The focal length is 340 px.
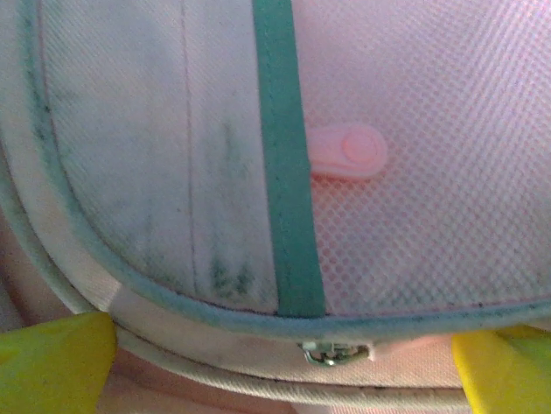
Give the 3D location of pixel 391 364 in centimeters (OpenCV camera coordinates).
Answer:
(3.2, 4.3, 9.2)

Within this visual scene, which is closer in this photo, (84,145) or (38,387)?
(38,387)

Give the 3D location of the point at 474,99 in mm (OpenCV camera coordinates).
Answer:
(52, -28, 88)

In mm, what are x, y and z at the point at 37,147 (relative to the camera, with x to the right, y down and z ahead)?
(-61, -15, 86)

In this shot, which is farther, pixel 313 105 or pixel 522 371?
pixel 313 105

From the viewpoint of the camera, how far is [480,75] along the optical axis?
0.090m

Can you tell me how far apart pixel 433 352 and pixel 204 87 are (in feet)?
0.310

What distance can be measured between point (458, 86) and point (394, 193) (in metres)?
0.035

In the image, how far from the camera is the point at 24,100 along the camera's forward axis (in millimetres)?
88

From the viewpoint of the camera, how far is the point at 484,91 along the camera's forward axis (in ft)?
0.290

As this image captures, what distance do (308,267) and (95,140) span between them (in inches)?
2.47

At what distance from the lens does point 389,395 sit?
9.3 cm

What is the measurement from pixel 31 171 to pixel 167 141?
0.121 feet

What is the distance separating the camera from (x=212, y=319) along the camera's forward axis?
76 mm

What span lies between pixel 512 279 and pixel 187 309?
74 millimetres

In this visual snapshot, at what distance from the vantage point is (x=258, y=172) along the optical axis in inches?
3.24

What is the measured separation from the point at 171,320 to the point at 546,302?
0.291 ft

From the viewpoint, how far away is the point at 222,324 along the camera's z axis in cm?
7.5

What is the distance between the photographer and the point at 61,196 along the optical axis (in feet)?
0.276

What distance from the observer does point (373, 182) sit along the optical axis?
3.32 inches

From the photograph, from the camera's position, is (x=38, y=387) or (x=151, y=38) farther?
(x=151, y=38)
